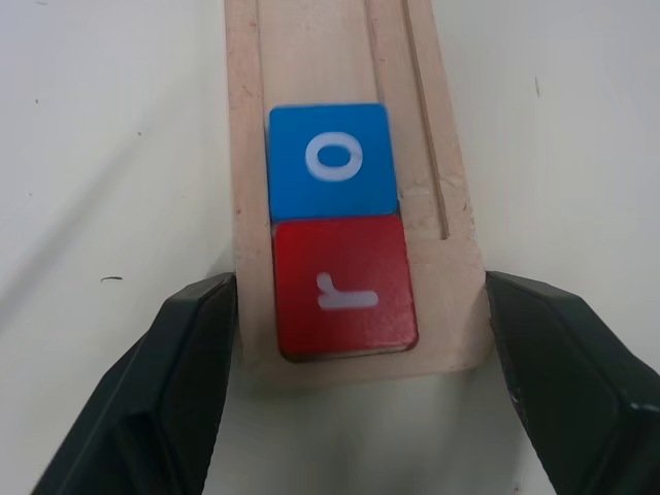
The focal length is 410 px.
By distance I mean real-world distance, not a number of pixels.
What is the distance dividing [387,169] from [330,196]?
1.6 cm

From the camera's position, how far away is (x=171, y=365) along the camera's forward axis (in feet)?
0.211

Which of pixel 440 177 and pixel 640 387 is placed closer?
pixel 640 387

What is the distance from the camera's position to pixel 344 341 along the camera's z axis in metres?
0.089

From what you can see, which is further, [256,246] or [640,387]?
[256,246]

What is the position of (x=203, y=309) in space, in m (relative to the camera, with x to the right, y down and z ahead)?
(-0.024, 0.011, 0.077)

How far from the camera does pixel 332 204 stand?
0.319 ft

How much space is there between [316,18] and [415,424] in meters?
0.116

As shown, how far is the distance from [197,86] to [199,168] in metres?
0.026

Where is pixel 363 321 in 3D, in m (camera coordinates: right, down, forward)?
(0.007, 0.016, 0.090)

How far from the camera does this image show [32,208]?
0.356 ft

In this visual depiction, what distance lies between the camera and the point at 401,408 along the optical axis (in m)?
0.097

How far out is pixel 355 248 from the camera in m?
0.094

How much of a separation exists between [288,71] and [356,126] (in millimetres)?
29

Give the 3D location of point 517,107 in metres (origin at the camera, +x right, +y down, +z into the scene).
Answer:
(0.054, -0.041, 0.116)

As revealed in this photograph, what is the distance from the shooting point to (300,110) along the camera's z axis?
10.5 centimetres

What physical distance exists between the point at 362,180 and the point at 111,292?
0.069m

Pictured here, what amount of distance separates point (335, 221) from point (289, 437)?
0.169 feet

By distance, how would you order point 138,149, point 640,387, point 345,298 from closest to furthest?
point 640,387, point 345,298, point 138,149

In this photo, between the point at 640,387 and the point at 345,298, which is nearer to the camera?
the point at 640,387

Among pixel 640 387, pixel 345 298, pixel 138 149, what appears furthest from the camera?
pixel 138 149

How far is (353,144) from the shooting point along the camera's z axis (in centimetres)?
10.2

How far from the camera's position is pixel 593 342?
0.217 feet
